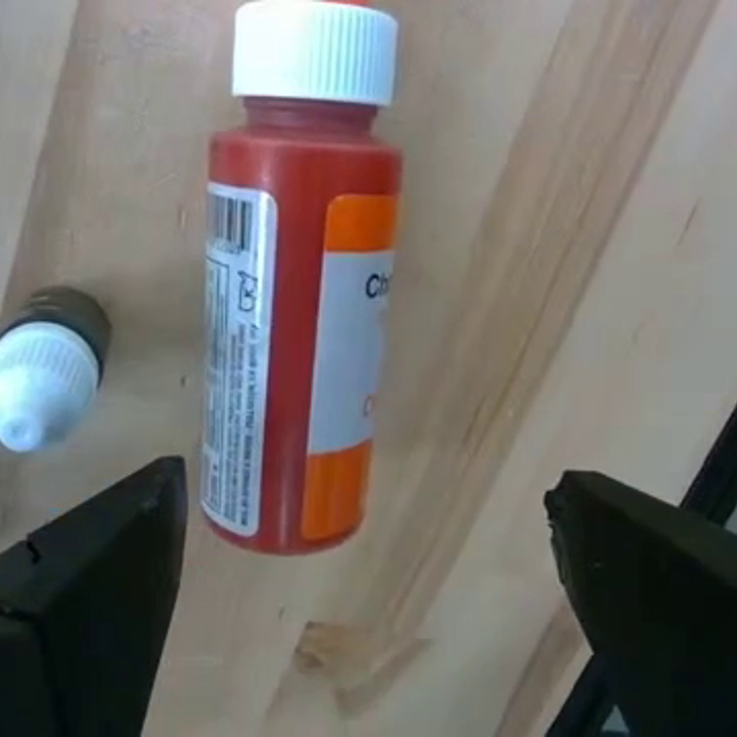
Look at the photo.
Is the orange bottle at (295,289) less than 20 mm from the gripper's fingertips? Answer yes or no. No.
